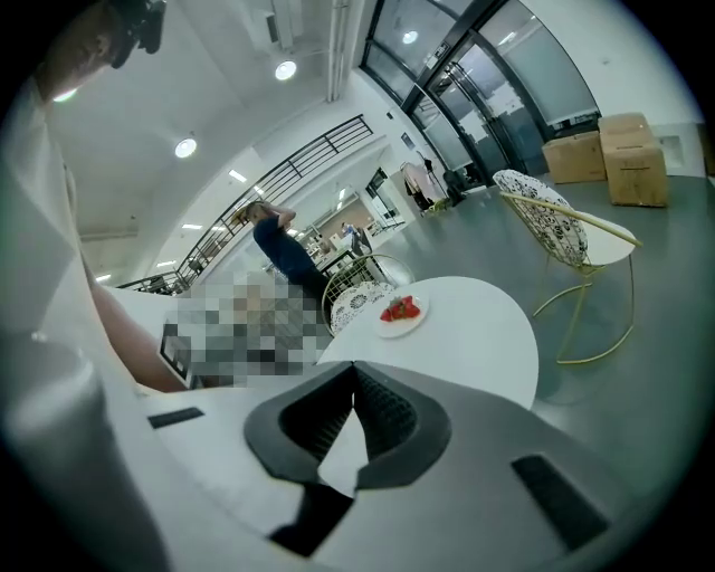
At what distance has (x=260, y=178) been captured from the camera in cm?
406.5

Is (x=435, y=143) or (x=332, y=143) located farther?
(x=332, y=143)

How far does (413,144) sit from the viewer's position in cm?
343.7

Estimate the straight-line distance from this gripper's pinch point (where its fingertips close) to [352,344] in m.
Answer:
0.35

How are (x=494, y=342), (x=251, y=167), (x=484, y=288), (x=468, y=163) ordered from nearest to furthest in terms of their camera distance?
(x=494, y=342) < (x=484, y=288) < (x=468, y=163) < (x=251, y=167)

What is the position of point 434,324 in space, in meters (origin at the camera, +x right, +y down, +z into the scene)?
(0.155, 0.084, 0.312)

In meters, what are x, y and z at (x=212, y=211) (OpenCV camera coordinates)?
(-4.446, -2.196, 4.112)

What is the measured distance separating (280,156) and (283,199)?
55.38 inches

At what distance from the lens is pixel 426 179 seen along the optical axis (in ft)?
11.88

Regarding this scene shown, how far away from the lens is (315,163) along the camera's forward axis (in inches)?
164.85

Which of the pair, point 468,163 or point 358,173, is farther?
point 358,173

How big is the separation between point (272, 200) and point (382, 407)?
5327 mm

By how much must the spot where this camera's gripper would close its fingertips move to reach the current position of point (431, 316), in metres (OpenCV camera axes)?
(0.167, 0.020, 0.227)

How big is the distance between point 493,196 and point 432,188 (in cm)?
153.1

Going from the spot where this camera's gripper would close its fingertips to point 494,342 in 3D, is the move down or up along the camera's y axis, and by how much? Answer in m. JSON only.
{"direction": "down", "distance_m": 0.035}

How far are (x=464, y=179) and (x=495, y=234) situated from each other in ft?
8.65

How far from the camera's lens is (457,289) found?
346 mm

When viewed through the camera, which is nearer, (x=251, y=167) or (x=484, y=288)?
(x=484, y=288)

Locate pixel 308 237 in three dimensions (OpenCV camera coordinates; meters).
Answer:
(-1.424, -1.366, 4.966)

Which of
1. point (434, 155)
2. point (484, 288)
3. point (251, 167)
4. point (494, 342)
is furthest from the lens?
point (251, 167)

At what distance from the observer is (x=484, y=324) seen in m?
0.23

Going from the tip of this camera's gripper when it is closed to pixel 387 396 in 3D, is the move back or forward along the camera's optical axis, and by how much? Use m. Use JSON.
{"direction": "back", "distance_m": 0.035}

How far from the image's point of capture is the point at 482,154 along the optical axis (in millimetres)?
2460

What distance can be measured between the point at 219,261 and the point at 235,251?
657 millimetres

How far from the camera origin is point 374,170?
4.96 meters

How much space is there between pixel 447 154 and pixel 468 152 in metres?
0.69

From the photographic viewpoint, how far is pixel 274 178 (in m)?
4.13
